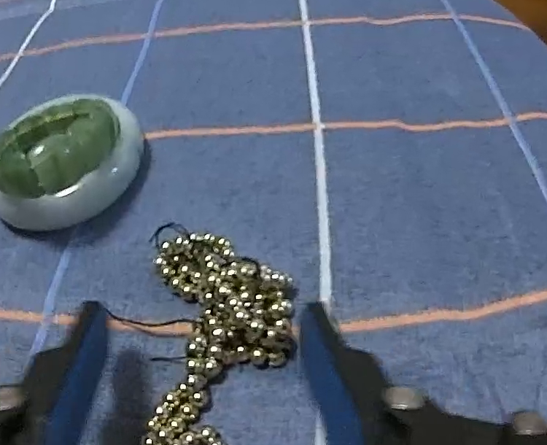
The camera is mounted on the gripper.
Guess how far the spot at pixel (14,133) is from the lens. 170 millimetres
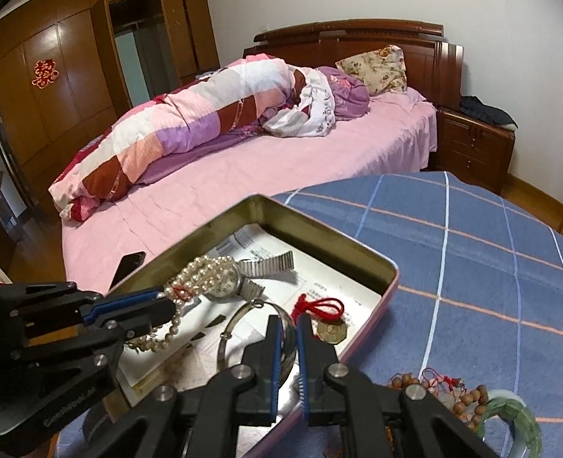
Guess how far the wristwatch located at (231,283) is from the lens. 195 millimetres
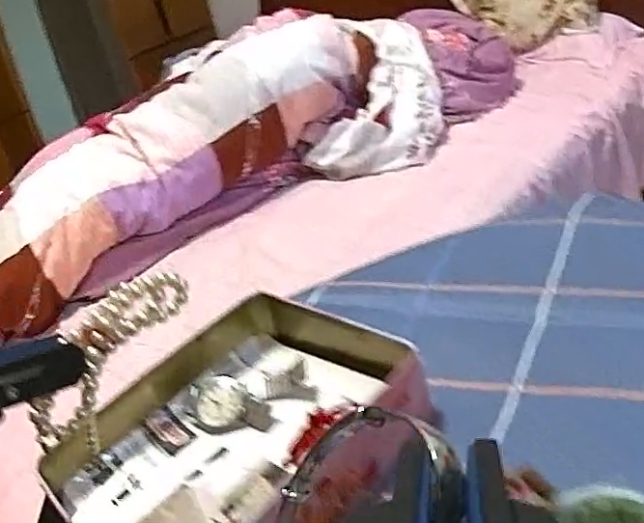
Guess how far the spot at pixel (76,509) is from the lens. 318 millimetres
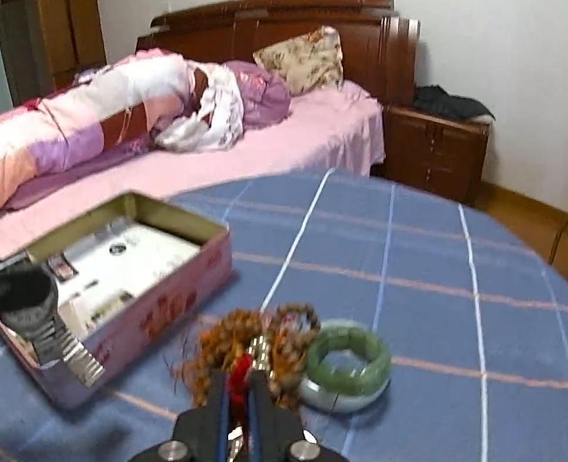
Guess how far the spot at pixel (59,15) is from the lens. 2230 millimetres
